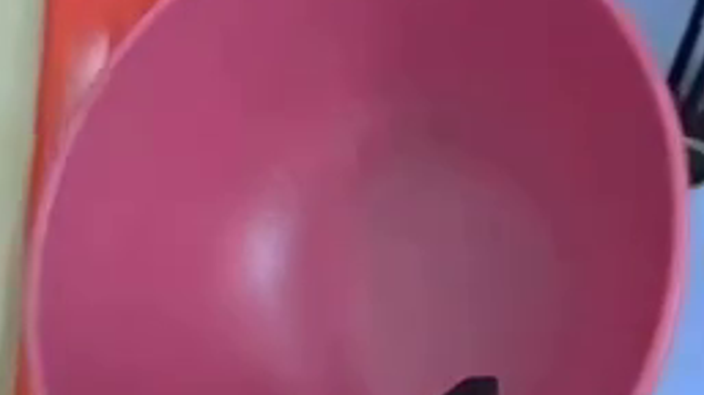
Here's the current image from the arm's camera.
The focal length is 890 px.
> which one closer to camera, pixel [450, 264] or pixel [606, 179]?
Pixel [606, 179]
> Kindly provide the distance between pixel [450, 264] and pixel [365, 349]. Measure in inches.
1.3 inches
> What distance separates pixel [453, 207] from the camera in inches?
9.3 inches
> distance from camera to pixel [288, 157] in inches?
9.7 inches
> Estimate depth: pixel [365, 349]. Measure in inches.
9.4 inches
> What distance is pixel [217, 316] from the camera at in inches?
9.4 inches
